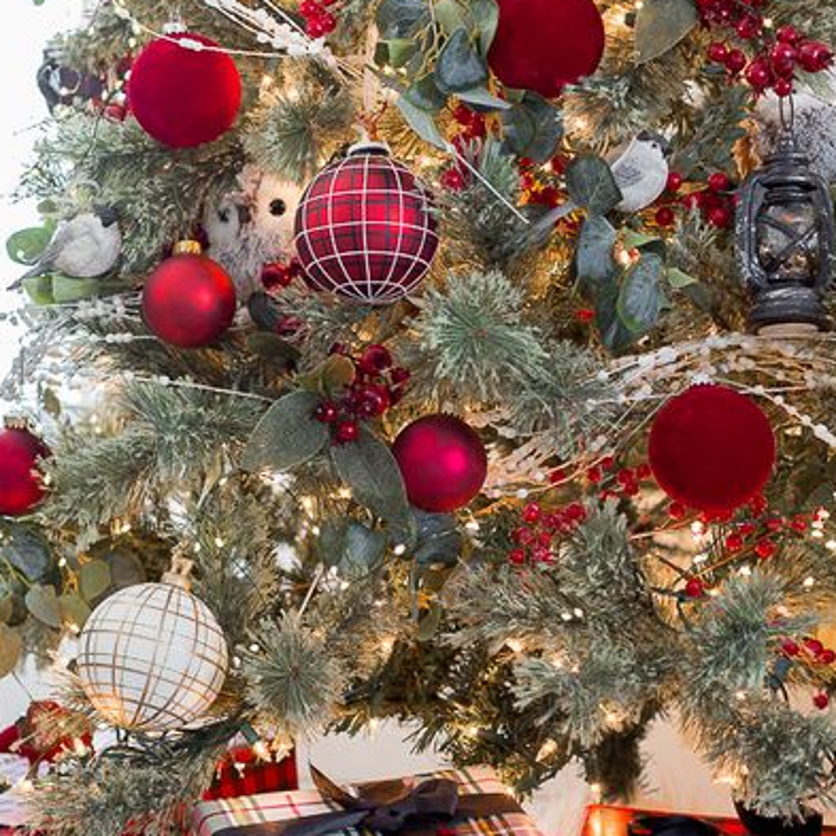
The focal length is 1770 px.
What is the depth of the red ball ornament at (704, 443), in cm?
116.2
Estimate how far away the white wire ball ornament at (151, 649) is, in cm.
124.4
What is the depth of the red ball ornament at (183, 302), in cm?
129.3
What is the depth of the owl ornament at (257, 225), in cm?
139.2
